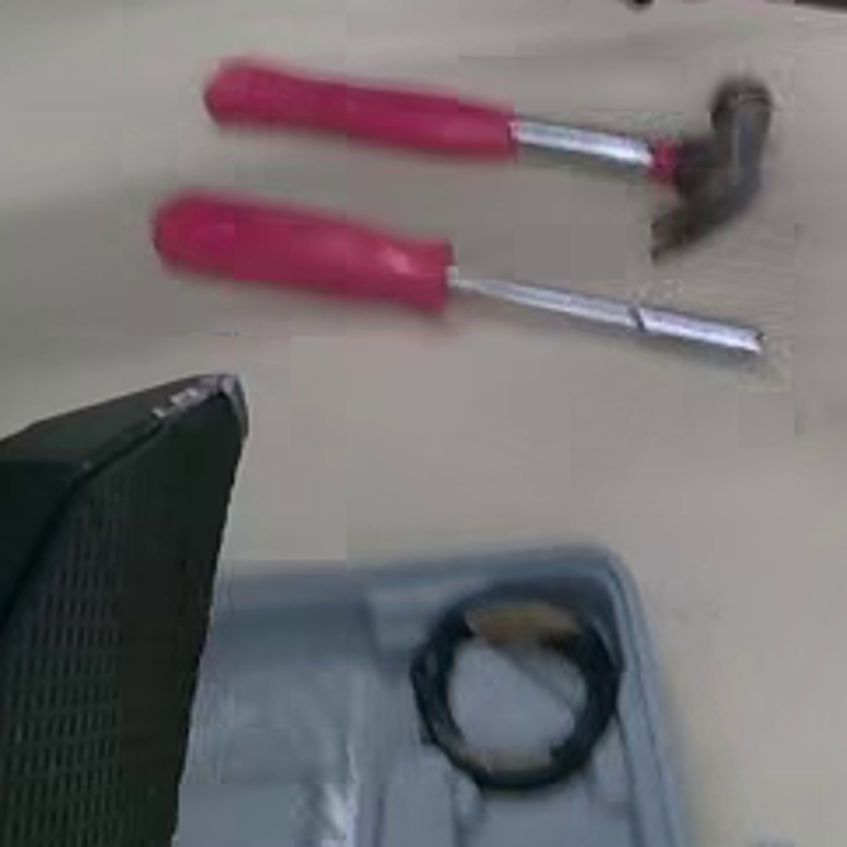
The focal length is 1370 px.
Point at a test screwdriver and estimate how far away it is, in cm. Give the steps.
Pixel: (257, 243)
Opposite edges: (156, 225), (750, 326)
Apparent size = sqrt((750 - 156)^2 + (326 - 225)^2) = 603 px
Real size ≈ 17.4 cm
Distance from the camera = focal length * real size / apparent size = 1370 * 17.4 / 603 = 39.5 cm
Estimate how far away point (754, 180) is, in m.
0.430
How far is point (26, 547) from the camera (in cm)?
6.8
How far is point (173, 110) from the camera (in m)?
0.476
